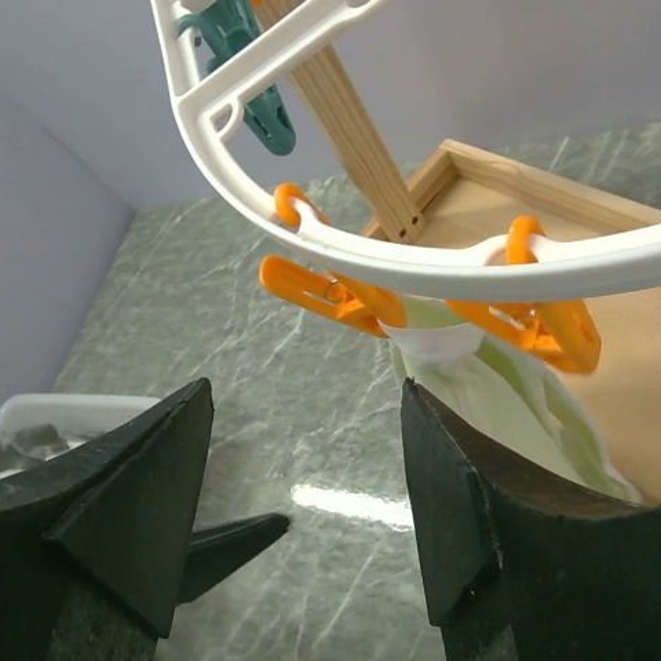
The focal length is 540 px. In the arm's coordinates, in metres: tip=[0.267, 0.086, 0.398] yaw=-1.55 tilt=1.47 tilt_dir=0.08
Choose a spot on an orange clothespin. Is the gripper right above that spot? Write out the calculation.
Orange clothespin: pixel (570, 329)
Going straight down, the gripper lands at: (559, 579)
Error right in the picture ≈ 0.069 m
Error up in the picture ≈ 0.018 m
Picture right, in the arm's axes = (cos(yaw), sin(yaw)) = (cos(-1.55), sin(-1.55)) = (0.021, -1.000)
Picture up, in the arm's axes = (-sin(yaw), cos(yaw)) = (1.000, 0.021)
Move = error right × picture right + error up × picture up = 0.069 × (0.021, -1.000) + 0.018 × (1.000, 0.021) = (0.019, -0.069) m
Target = tip + move = (0.267, 0.086) + (0.019, -0.069) = (0.286, 0.017) m
Distance to move = √(0.019² + (-0.069)²) = 0.072 m
Lined up (within 0.02 m)? 0.072 ≥ 0.02, so no
